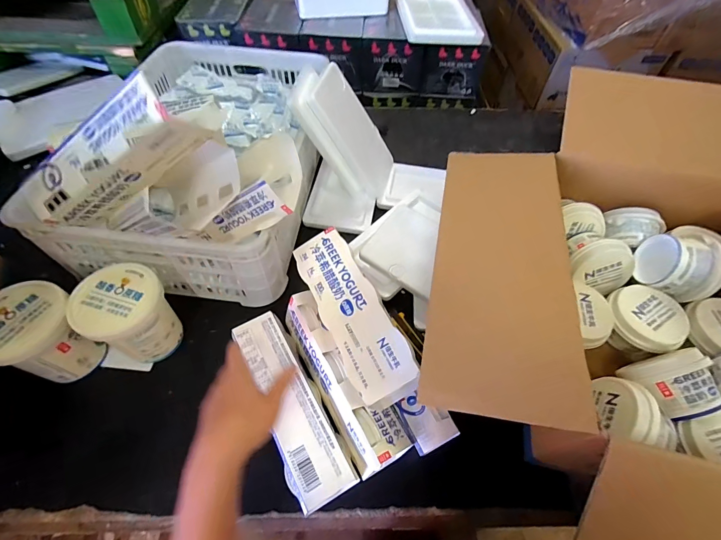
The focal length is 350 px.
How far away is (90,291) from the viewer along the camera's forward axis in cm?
49.3

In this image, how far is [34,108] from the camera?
3.008ft

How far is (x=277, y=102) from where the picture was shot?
2.548ft

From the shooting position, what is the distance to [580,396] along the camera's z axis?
0.288 metres

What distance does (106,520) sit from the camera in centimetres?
45.7

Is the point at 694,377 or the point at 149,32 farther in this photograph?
the point at 149,32

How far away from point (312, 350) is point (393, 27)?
107.0cm

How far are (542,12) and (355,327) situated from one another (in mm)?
1574

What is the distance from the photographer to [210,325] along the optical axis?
0.602 meters

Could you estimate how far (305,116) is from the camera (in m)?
0.635

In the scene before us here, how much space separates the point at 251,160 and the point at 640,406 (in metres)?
0.568

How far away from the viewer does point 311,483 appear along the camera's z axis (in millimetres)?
433

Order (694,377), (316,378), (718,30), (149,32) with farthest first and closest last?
(718,30) → (149,32) → (316,378) → (694,377)

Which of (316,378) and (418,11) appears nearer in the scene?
(316,378)

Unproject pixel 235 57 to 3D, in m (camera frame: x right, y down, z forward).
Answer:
(-0.309, -0.523, 0.859)

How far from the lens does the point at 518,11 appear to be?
5.016 ft

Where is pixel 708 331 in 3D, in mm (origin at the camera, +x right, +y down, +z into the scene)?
(411, 73, 412)

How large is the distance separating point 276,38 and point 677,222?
1083mm

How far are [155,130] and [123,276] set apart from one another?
0.220 meters

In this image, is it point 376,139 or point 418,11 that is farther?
point 418,11

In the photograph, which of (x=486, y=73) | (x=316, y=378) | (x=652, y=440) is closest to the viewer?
(x=652, y=440)

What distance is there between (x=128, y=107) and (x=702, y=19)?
1685mm

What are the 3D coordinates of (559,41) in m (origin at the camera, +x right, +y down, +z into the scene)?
(0.703, -0.809, 1.234)
